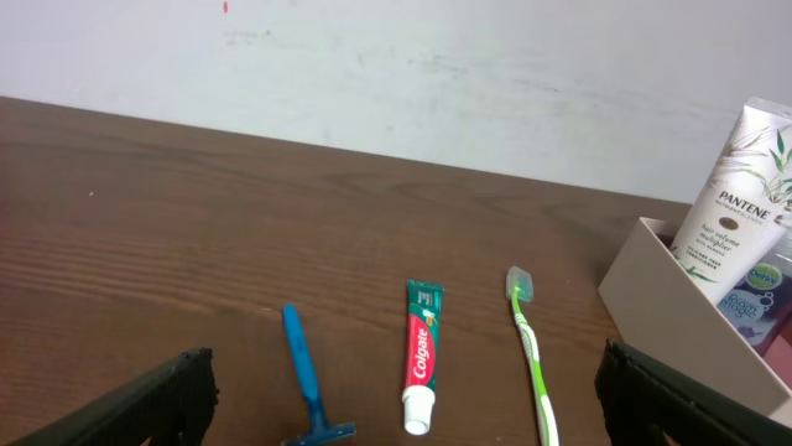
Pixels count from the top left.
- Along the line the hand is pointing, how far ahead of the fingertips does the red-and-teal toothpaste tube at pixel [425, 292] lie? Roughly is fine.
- Still 22 centimetres.
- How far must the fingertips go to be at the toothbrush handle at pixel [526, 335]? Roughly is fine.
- About 27 centimetres.
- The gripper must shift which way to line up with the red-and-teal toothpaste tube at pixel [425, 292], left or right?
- Right, judging by the image.
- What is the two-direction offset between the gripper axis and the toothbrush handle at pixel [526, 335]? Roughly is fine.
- Move the gripper 11 centimetres right and 16 centimetres down.
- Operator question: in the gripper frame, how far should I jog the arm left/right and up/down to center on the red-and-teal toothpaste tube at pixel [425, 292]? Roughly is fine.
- Shift 2 centimetres right and 14 centimetres down.
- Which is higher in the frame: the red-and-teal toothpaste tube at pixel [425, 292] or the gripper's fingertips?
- In the frame, the red-and-teal toothpaste tube at pixel [425, 292] appears higher than the gripper's fingertips.
